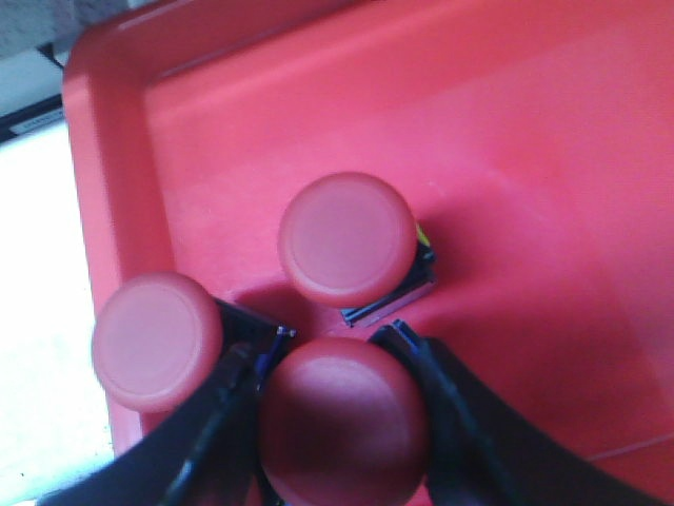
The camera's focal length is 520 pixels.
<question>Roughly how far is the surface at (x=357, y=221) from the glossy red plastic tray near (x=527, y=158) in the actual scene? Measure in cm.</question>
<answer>10.6 centimeters</answer>
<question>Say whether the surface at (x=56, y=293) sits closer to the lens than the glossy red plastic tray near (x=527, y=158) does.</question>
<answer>No</answer>
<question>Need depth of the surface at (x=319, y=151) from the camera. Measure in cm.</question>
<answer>23.3 centimeters</answer>
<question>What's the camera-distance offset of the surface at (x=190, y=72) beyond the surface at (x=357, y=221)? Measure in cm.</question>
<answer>11.5 centimeters</answer>
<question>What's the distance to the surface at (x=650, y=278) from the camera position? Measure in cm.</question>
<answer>19.3 centimeters</answer>
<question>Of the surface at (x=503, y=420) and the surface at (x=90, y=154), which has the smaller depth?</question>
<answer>The surface at (x=503, y=420)</answer>
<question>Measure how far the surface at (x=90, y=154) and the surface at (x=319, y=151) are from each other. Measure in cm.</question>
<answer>9.8 centimeters</answer>
